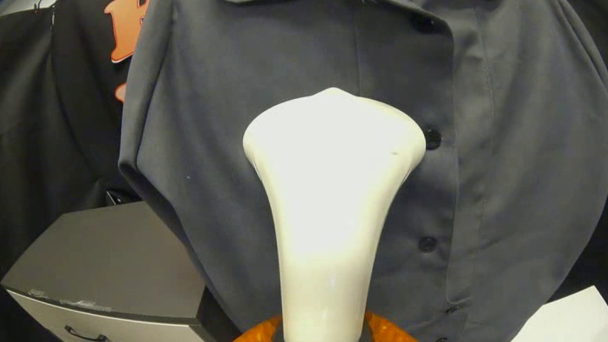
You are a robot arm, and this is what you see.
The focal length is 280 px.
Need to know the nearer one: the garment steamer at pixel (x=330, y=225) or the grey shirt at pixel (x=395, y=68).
garment steamer

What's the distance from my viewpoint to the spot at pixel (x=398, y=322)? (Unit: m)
0.233

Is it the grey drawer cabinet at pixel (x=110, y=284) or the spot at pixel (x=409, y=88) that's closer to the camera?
spot at pixel (x=409, y=88)

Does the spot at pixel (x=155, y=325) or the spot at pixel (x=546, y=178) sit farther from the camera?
spot at pixel (x=155, y=325)

